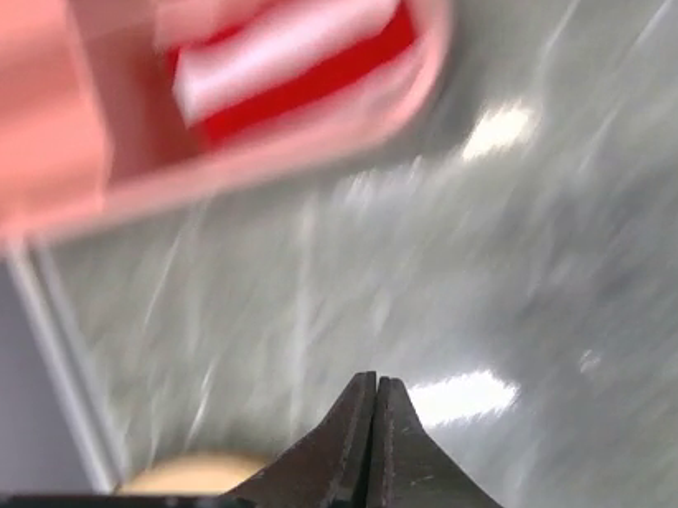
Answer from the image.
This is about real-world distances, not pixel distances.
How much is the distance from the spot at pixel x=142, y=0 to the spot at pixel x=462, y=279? 15.3 cm.
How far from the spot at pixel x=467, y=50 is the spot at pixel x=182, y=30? 10.7 cm.
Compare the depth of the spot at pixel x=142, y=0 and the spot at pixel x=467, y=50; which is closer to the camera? The spot at pixel x=142, y=0.
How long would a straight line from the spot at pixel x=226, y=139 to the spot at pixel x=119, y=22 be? 5.9 cm.
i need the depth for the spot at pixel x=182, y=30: 22.2 cm.
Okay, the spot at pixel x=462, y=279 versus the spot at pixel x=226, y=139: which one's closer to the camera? The spot at pixel x=226, y=139.
